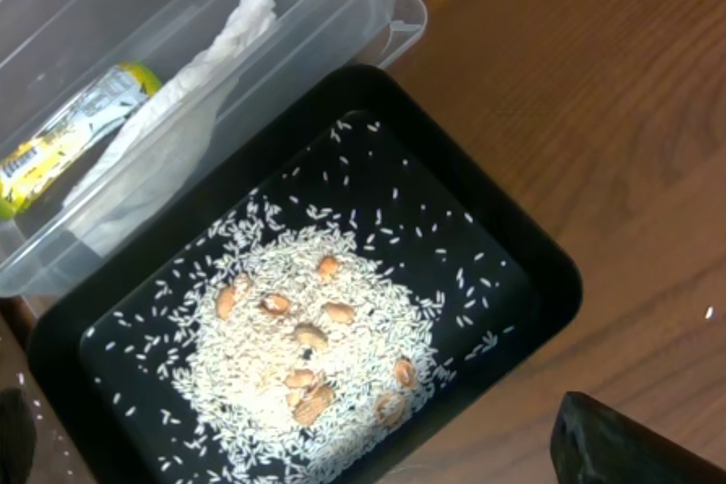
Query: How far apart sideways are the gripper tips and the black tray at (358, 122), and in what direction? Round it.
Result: 4 centimetres to the right.
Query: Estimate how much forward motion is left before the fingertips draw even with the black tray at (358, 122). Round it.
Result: 27 centimetres.
